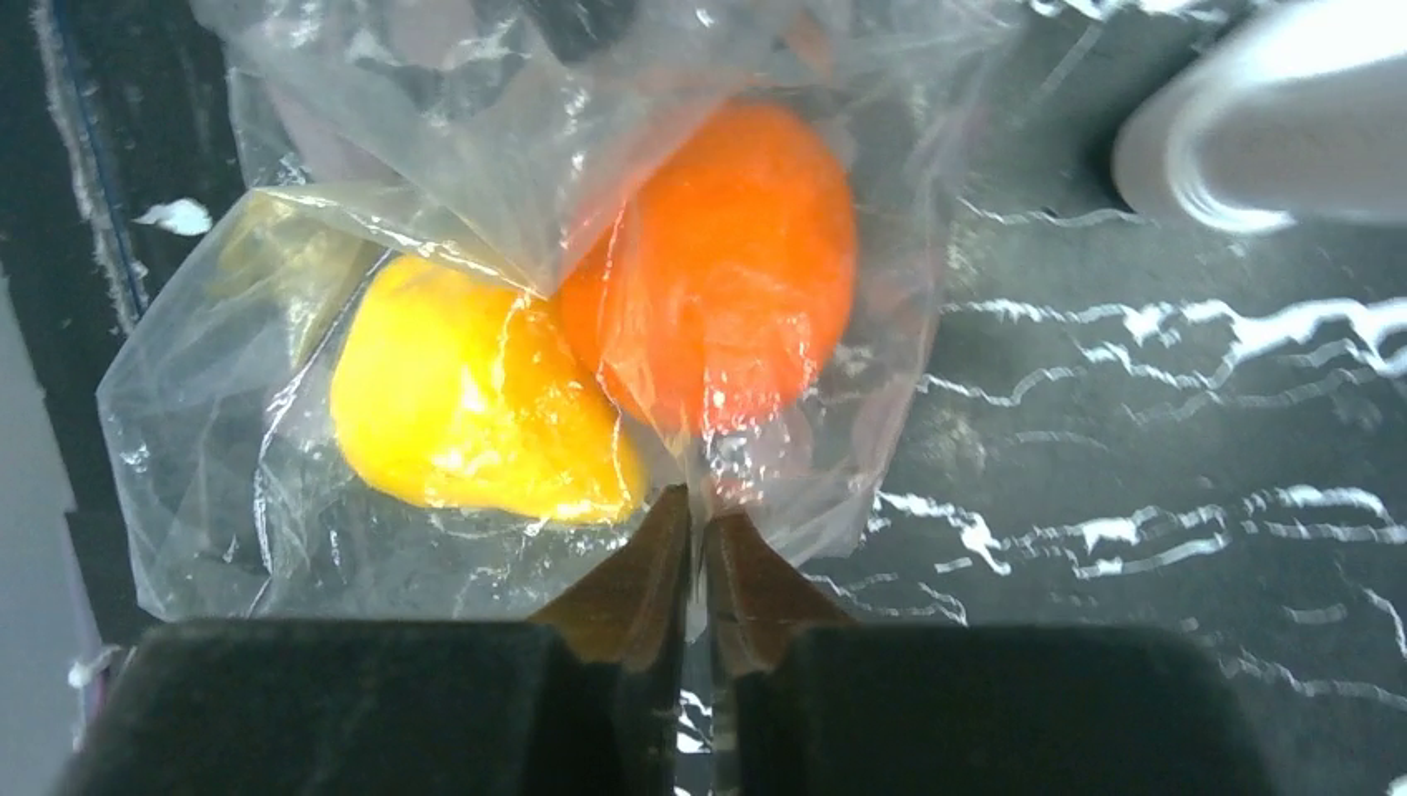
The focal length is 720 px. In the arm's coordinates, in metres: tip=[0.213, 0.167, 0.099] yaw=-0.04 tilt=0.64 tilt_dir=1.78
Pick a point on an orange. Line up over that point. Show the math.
Orange: pixel (710, 286)
Going straight down, the gripper lands at: (742, 395)
Gap right in the picture ≈ 0.000 m
Gap up in the picture ≈ 0.042 m
Picture right, in the arm's axes = (cos(yaw), sin(yaw)) = (cos(-0.04), sin(-0.04)) = (0.999, -0.040)
Picture up, in the arm's axes = (-sin(yaw), cos(yaw)) = (0.040, 0.999)
Move = gap right * picture right + gap up * picture up = 0.000 * (0.999, -0.040) + 0.042 * (0.040, 0.999) = (0.002, 0.042) m
Goal = tip + move = (0.213, 0.167) + (0.002, 0.042) = (0.215, 0.209) m
Distance to move = sqrt(0.002^2 + 0.042^2) = 0.042 m
Lined up to begin with (within 0.02 m)? 0.042 >= 0.02, so no
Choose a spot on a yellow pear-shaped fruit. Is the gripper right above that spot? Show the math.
Yellow pear-shaped fruit: pixel (477, 422)
Going straight down, the gripper lands at: (742, 395)
Gap right in the picture ≈ -0.059 m
Gap up in the picture ≈ 0.008 m, ignoring height (the point only appears below the landing spot because of the viewpoint)
Picture right, in the arm's axes = (cos(yaw), sin(yaw)) = (cos(-0.04), sin(-0.04)) = (0.999, -0.040)
Picture up, in the arm's axes = (-sin(yaw), cos(yaw)) = (0.040, 0.999)
Move = gap right * picture right + gap up * picture up = -0.059 * (0.999, -0.040) + 0.008 * (0.040, 0.999) = (-0.059, 0.010) m
Goal = tip + move = (0.213, 0.167) + (-0.059, 0.010) = (0.154, 0.177) m
Distance to move = sqrt((-0.059)^2 + 0.010^2) = 0.060 m
Lined up (within 0.02 m)? 0.060 >= 0.02, so no
